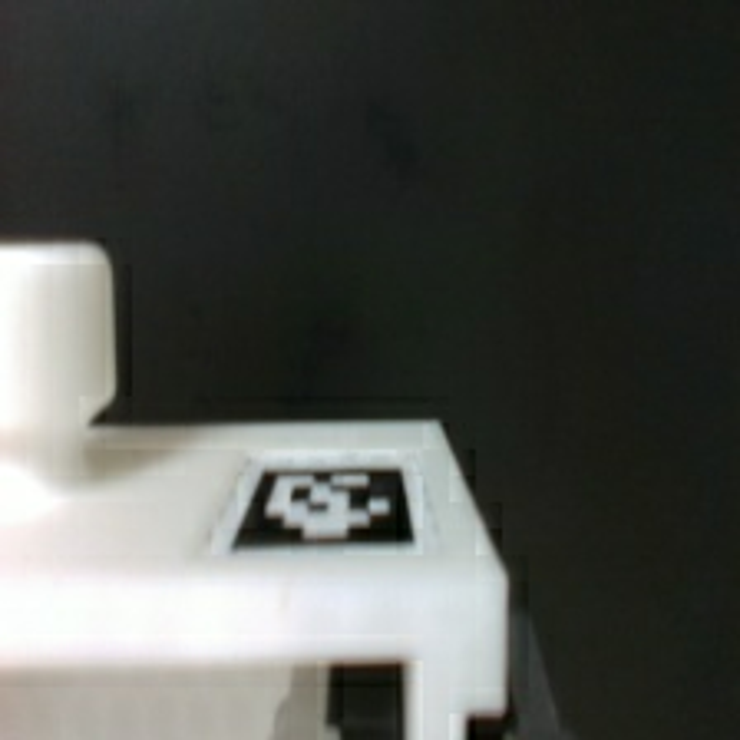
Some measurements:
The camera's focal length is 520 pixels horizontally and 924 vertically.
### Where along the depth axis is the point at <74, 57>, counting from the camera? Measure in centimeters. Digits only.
12.0

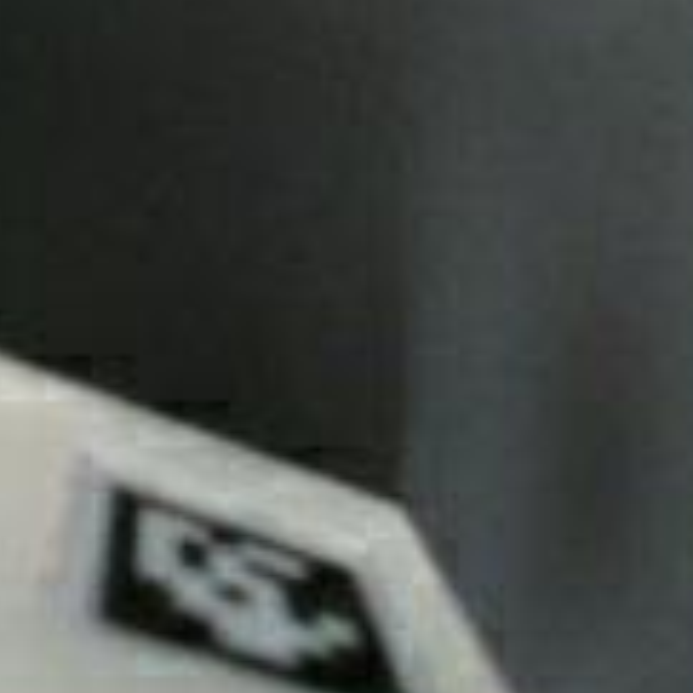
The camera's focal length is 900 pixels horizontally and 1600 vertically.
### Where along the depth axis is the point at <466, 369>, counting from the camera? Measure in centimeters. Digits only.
9.2

